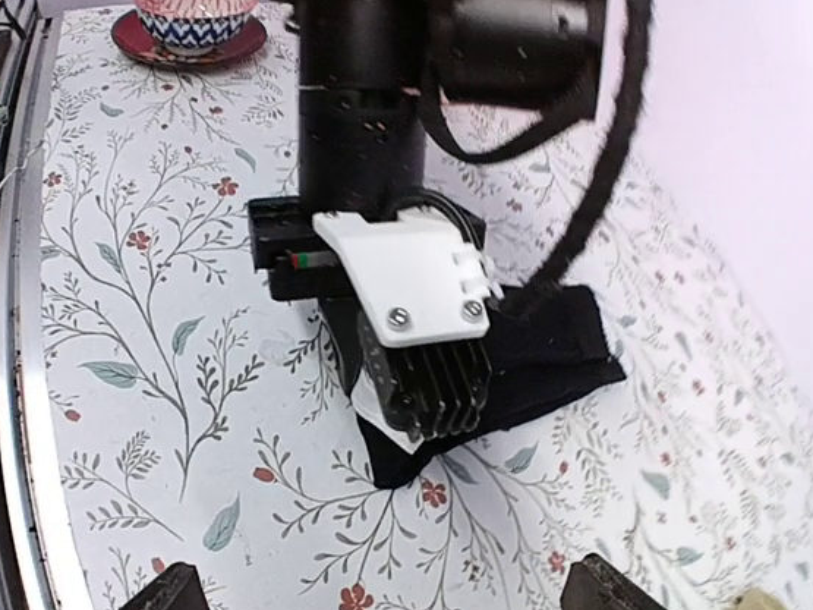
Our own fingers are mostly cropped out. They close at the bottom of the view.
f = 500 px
1. What is the projected distance from the fingertips to the table cover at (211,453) along the approach direction? I need it in m. Use a full sentence.
Looking down the gripper's axis, the fingertips are behind the table cover by 0.126 metres.
2. Would the gripper have to move left or right to meet the table cover? Use a full sentence.
Compared with the jaws, the table cover is off to the left.
3. the black cloth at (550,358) less than 0.11 metres from the end effector fingertips
(Y/N)
N.
